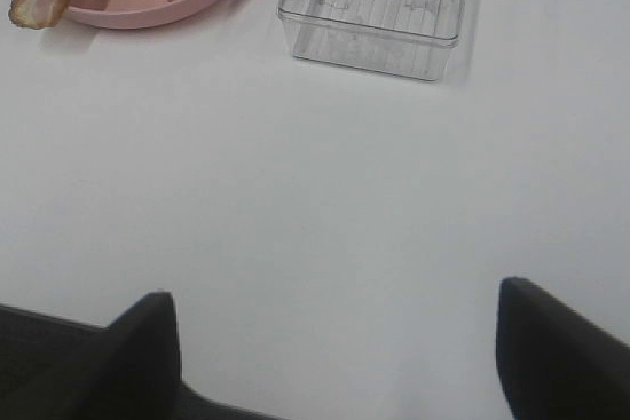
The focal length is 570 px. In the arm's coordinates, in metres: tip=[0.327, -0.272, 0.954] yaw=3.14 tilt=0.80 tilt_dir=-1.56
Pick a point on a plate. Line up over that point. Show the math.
Plate: at (105, 5)
Going straight down, the gripper lands at: (323, 399)
Error right in the picture ≈ -0.180 m
Error up in the picture ≈ 0.310 m
Picture right, in the arm's axes = (cos(yaw), sin(yaw)) = (cos(3.14), sin(3.14)) = (-1.000, 0.002)
Picture up, in the arm's axes = (-sin(yaw), cos(yaw)) = (-0.002, -1.000)
Move = error right · picture right + error up · picture up = -0.180 · (-1.000, 0.002) + 0.310 · (-0.002, -1.000) = (0.179, -0.310) m
Goal = tip + move = (0.327, -0.272) + (0.179, -0.310) = (0.506, -0.582) m
Length of the move = √(0.179² + (-0.310)²) = 0.358 m
Lined up already (within 0.02 m)? 0.358 ≥ 0.02, so no
